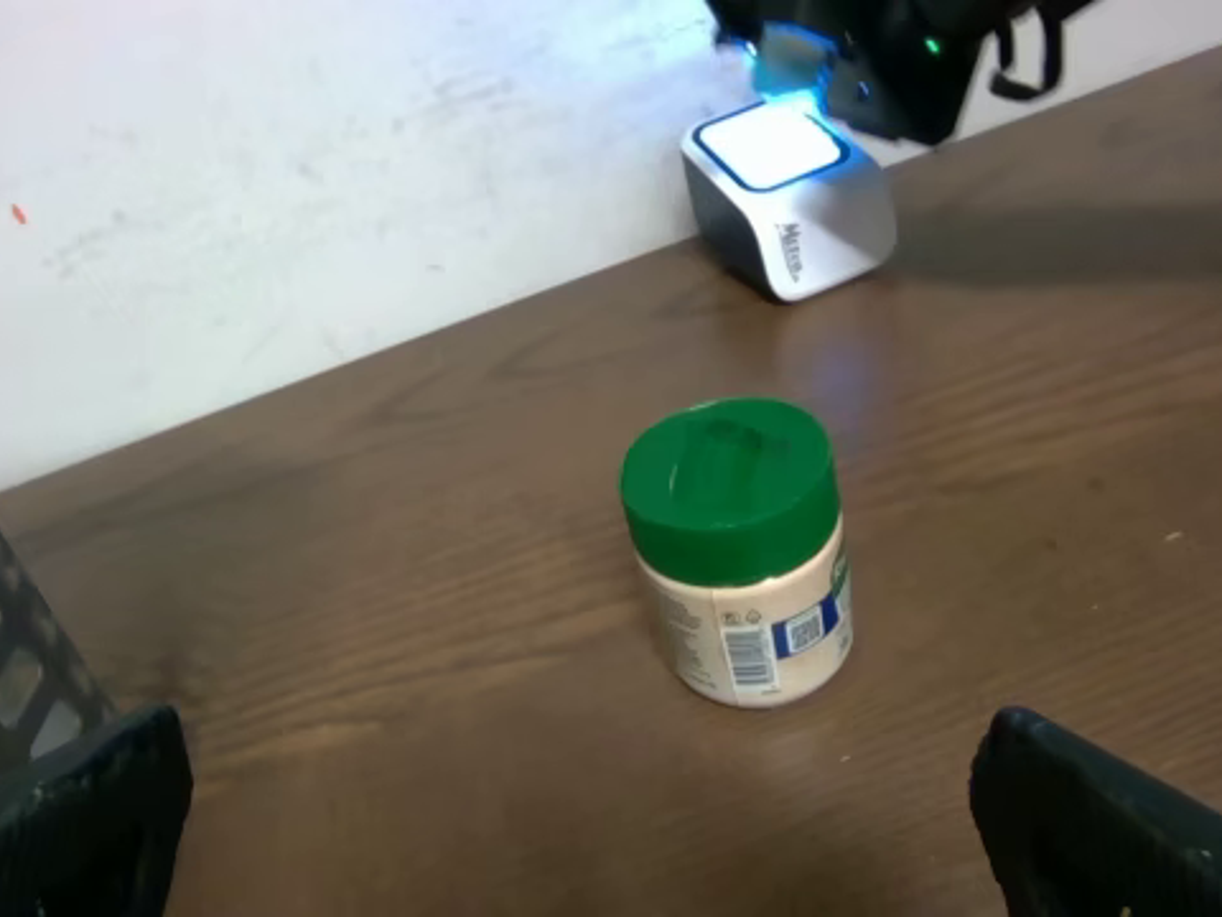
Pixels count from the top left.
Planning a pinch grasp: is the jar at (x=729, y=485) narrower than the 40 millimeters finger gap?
no

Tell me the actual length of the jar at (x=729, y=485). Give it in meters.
0.101 meters

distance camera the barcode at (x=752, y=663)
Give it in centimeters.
26.2 centimeters

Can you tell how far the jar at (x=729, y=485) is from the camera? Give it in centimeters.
24.7 centimeters

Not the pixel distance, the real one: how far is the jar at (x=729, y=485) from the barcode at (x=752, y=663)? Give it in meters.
0.060 meters

